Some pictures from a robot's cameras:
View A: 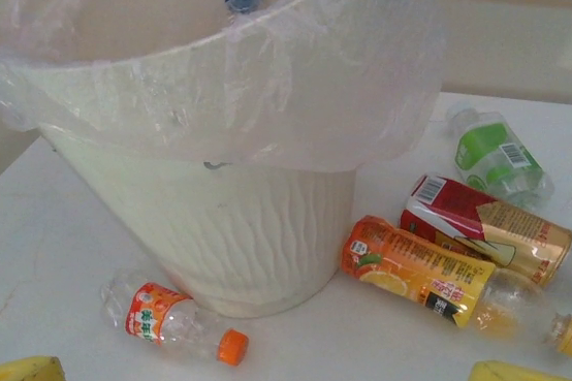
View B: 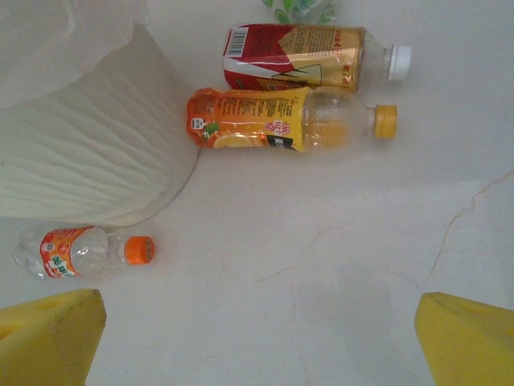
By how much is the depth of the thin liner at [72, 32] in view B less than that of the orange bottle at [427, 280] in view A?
20.1 centimeters
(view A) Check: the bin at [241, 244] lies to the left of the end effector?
Yes
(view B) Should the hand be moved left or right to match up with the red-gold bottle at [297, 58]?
Right
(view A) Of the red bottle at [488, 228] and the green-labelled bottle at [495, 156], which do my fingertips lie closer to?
The red bottle
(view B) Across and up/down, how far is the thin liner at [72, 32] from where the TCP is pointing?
8.9 centimeters to the left, 7.4 centimeters up
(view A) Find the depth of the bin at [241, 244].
29.4 centimeters
